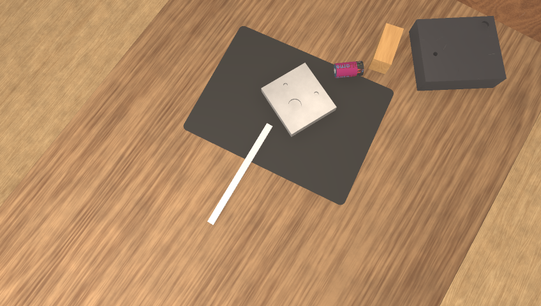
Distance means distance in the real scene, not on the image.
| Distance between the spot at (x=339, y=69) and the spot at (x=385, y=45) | 0.114 m |
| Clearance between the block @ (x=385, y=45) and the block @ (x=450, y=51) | 0.030 m |
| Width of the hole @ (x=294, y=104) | 0.029 m |
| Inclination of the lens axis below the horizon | 77° |
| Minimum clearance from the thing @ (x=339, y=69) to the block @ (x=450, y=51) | 0.122 m |
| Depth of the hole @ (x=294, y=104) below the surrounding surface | 0.005 m |
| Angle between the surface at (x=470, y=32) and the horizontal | 0° |
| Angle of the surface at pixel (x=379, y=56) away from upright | 89° |
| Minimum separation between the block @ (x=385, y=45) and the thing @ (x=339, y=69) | 0.019 m |
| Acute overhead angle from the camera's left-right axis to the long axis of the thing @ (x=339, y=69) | 5° |
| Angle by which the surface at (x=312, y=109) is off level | 0° |
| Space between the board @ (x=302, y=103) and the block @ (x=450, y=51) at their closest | 0.191 m |
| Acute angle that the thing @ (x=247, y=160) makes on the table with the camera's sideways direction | 60° |
